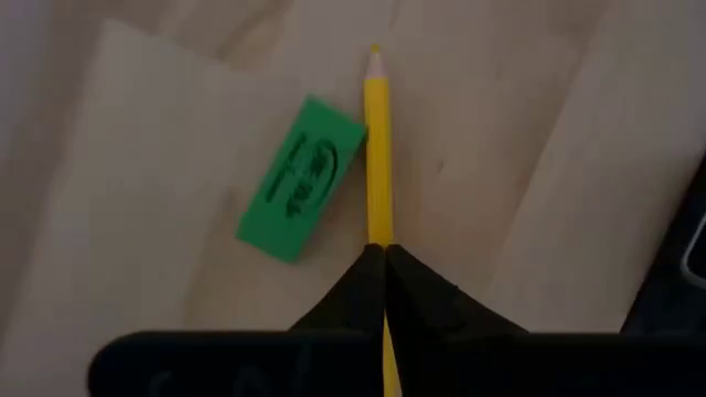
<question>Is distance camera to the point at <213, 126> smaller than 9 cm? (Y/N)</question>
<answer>N</answer>
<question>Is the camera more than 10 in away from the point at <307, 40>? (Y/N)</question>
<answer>N</answer>
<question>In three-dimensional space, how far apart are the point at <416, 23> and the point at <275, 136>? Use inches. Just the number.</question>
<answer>2.2</answer>
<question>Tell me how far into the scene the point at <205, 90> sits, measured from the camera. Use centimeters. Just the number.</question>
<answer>10.8</answer>
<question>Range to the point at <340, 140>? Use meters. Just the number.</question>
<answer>0.107</answer>
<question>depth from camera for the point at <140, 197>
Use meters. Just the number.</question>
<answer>0.110</answer>
